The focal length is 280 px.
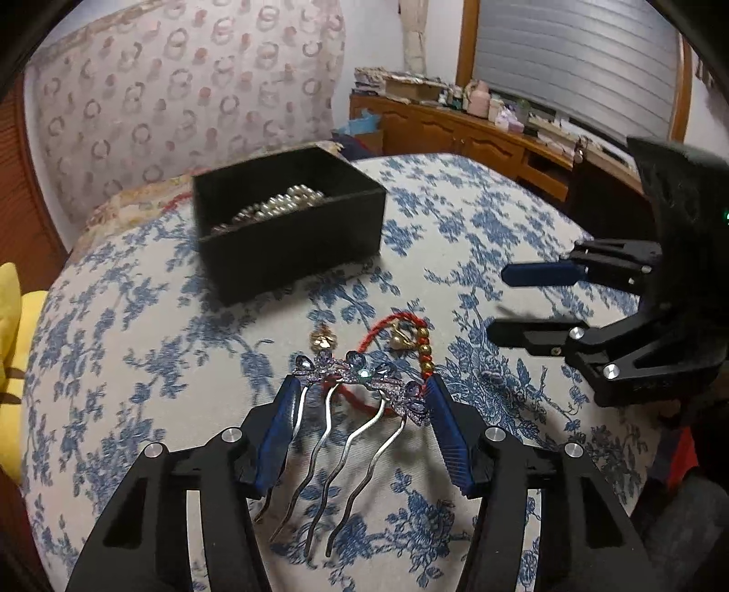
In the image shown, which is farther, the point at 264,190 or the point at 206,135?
the point at 206,135

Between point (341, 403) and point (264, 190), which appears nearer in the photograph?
point (341, 403)

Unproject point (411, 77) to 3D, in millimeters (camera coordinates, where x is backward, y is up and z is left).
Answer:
(-1307, 1471, -301)

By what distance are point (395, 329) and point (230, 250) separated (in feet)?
0.353

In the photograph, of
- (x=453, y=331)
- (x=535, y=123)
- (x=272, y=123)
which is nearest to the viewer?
(x=453, y=331)

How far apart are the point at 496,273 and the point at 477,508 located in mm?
180

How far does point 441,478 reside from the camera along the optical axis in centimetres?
11.5

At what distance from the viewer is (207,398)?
13.4cm

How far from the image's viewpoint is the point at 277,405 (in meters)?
0.093

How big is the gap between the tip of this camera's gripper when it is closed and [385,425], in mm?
26

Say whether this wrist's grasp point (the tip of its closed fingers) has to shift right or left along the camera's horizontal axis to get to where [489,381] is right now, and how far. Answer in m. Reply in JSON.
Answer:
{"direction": "right", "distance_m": 0.074}

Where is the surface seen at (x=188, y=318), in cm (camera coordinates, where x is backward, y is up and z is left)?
(-16.9, -0.6, 12.3)

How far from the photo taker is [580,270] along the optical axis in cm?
14.0

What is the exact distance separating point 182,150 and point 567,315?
217.8cm

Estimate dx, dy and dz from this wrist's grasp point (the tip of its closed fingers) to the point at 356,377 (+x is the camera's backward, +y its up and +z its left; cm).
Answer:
(1.2, 0.6, 0.3)

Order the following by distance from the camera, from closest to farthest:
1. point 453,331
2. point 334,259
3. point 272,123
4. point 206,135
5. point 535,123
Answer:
1. point 453,331
2. point 334,259
3. point 535,123
4. point 206,135
5. point 272,123

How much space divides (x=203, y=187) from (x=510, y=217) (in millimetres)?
334

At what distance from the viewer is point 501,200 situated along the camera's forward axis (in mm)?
322

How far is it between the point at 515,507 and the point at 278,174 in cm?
29.4

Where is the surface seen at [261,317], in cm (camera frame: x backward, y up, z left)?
(-17.3, -0.5, 6.6)

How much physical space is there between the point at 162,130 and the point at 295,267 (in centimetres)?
202.0

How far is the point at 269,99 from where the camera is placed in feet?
4.956

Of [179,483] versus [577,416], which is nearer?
[179,483]

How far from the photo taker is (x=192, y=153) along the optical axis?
4.822ft

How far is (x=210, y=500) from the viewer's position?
0.048m

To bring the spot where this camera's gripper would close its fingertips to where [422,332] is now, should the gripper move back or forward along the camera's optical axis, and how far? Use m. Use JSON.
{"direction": "forward", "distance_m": 0.032}

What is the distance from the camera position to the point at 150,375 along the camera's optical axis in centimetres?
13.7
